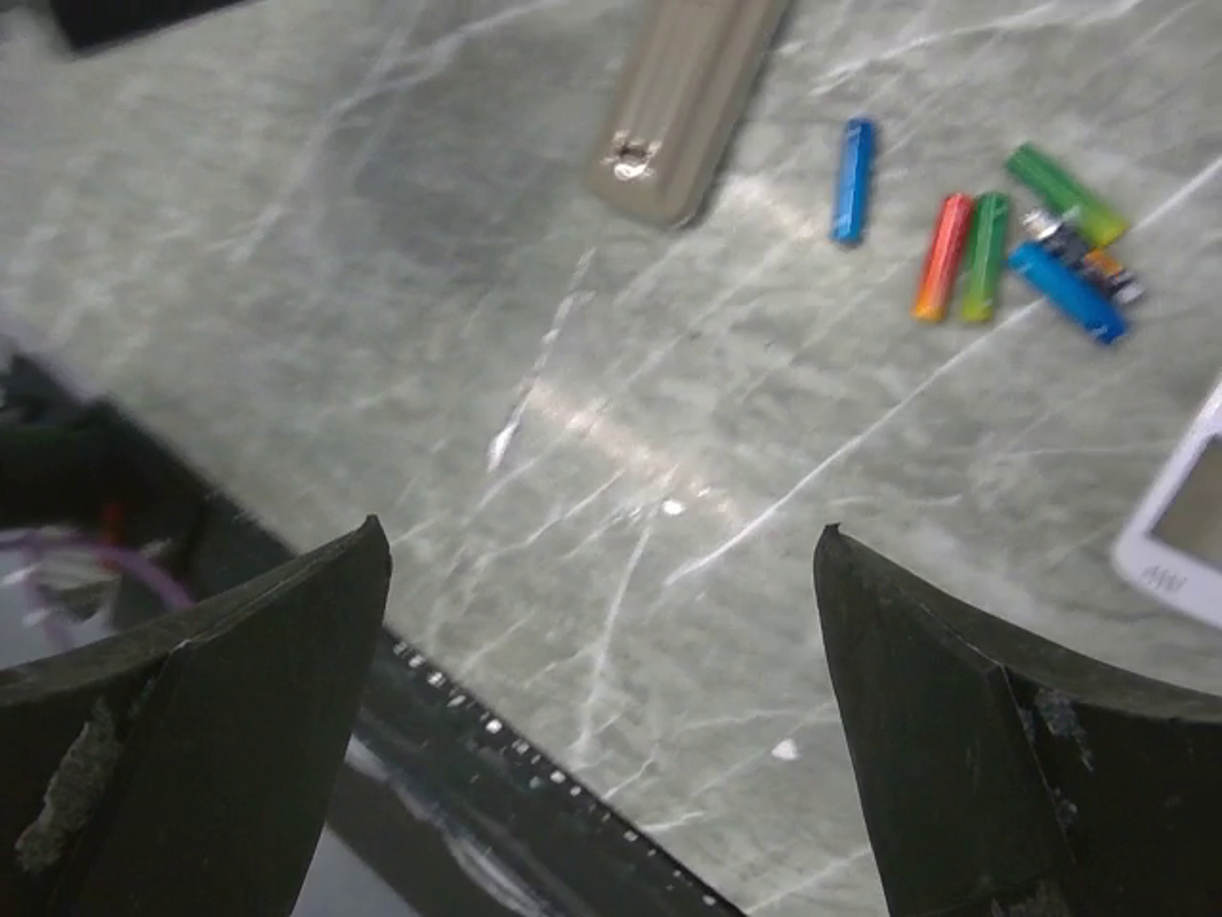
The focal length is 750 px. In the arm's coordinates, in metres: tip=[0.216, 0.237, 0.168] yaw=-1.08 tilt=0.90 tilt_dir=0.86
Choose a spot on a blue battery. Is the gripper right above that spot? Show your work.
Blue battery: at (1066, 291)
Going straight down, the gripper lands at: (788, 481)
Error right in the picture ≈ 0.092 m
Error up in the picture ≈ 0.066 m
Picture right, in the arm's axes = (cos(yaw), sin(yaw)) = (cos(-1.08), sin(-1.08)) = (0.471, -0.882)
Picture up, in the arm's axes = (-sin(yaw), cos(yaw)) = (0.882, 0.471)
Move = error right × picture right + error up × picture up = 0.092 × (0.471, -0.882) + 0.066 × (0.882, 0.471) = (0.102, -0.050) m
Goal = tip + move = (0.216, 0.237) + (0.102, -0.050) = (0.318, 0.187) m
Length of the move = √(0.102² + (-0.050)²) = 0.114 m
Lined up (within 0.02 m)? 0.114 ≥ 0.02, so no
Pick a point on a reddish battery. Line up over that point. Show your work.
Reddish battery: at (940, 276)
Going straight down, the gripper lands at: (788, 481)
Error right in the picture ≈ 0.054 m
Error up in the picture ≈ 0.074 m
Picture right, in the arm's axes = (cos(yaw), sin(yaw)) = (cos(-1.08), sin(-1.08)) = (0.471, -0.882)
Picture up, in the arm's axes = (-sin(yaw), cos(yaw)) = (0.882, 0.471)
Move = error right × picture right + error up × picture up = 0.054 × (0.471, -0.882) + 0.074 × (0.882, 0.471) = (0.091, -0.013) m
Goal = tip + move = (0.216, 0.237) + (0.091, -0.013) = (0.307, 0.224) m
Length of the move = √(0.091² + (-0.013)²) = 0.092 m
Lined up to begin with (within 0.02 m)? 0.092 ≥ 0.02, so no
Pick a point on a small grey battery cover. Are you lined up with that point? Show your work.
Small grey battery cover: at (690, 75)
Going straight down, the gripper lands at: (788, 481)
Error right in the picture ≈ -0.037 m
Error up in the picture ≈ 0.159 m
Picture right, in the arm's axes = (cos(yaw), sin(yaw)) = (cos(-1.08), sin(-1.08)) = (0.471, -0.882)
Picture up, in the arm's axes = (-sin(yaw), cos(yaw)) = (0.882, 0.471)
Move = error right × picture right + error up × picture up = -0.037 × (0.471, -0.882) + 0.159 × (0.882, 0.471) = (0.123, 0.108) m
Goal = tip + move = (0.216, 0.237) + (0.123, 0.108) = (0.339, 0.345) m
Length of the move = √(0.123² + 0.108²) = 0.164 m
Lined up (within 0.02 m)? 0.164 ≥ 0.02, so no
